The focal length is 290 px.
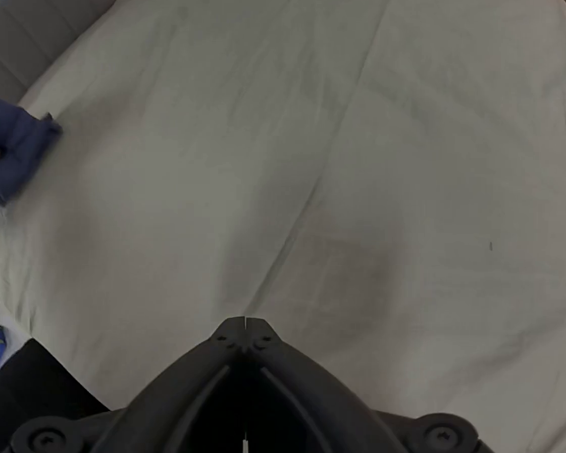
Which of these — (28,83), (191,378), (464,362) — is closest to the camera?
(191,378)

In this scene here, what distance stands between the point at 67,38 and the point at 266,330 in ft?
4.061

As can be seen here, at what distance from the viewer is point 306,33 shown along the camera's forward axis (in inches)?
11.85

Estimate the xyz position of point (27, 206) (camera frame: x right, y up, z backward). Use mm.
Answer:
(-379, 22, -312)

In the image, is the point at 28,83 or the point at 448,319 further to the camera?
the point at 28,83

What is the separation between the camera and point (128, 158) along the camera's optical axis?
0.284 metres

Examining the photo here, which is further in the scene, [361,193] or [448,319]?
[361,193]

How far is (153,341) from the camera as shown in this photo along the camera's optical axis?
0.631 feet

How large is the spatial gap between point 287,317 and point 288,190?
3.66 inches

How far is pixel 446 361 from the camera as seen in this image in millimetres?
147

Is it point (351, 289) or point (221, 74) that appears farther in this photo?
point (221, 74)

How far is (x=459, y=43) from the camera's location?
24.2 centimetres

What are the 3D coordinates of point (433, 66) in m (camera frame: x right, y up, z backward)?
(0.157, 0.154, -0.236)

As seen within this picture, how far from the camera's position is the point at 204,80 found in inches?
12.08

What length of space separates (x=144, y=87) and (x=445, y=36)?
40.3 cm

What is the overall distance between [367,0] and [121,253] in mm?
442

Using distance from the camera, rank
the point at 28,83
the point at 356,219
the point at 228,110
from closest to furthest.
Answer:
the point at 356,219, the point at 228,110, the point at 28,83

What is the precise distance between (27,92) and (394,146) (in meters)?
1.076

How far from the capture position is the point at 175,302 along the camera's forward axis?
20.2 centimetres

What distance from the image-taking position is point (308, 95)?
0.830ft

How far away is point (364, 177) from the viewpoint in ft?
0.679

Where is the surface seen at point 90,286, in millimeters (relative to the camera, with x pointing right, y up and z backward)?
(-178, -61, -227)

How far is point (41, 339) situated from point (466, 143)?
44.2cm
